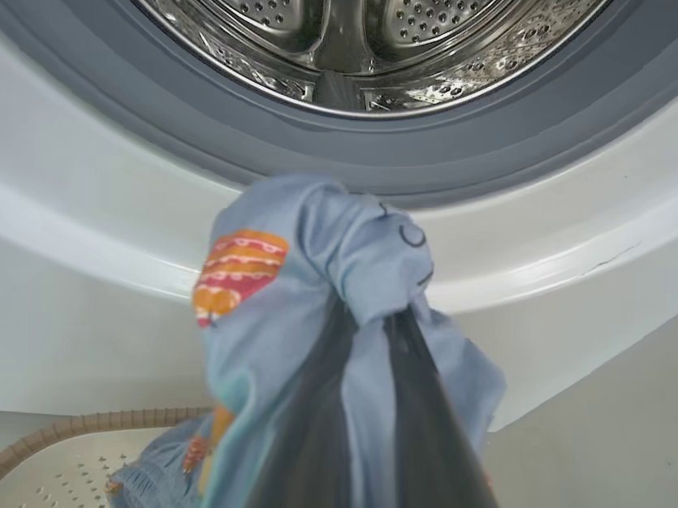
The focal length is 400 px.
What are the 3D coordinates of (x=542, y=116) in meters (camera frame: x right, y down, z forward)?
(0.100, -0.067, 0.184)

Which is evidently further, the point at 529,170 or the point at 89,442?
the point at 89,442

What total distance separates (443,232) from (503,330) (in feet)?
0.343

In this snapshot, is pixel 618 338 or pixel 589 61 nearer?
pixel 589 61

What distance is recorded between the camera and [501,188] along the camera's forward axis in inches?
8.04

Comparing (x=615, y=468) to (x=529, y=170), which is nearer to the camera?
(x=529, y=170)

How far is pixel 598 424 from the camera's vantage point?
0.519m

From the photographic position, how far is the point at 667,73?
0.154 m

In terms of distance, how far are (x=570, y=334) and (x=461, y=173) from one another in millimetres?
183

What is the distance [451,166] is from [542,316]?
0.143 metres

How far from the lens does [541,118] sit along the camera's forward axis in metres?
0.184

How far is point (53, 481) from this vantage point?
27.2 cm

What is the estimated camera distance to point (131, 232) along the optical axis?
0.693 ft

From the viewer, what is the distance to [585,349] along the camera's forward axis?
31.3 cm

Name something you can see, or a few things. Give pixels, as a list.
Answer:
- shiny steel drum [350, 12]
- grey rubber ring [482, 152]

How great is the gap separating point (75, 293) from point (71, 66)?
123 millimetres

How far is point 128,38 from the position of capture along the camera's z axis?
6.23 inches

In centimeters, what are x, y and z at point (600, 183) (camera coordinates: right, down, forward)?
(14.0, -3.7, 20.0)
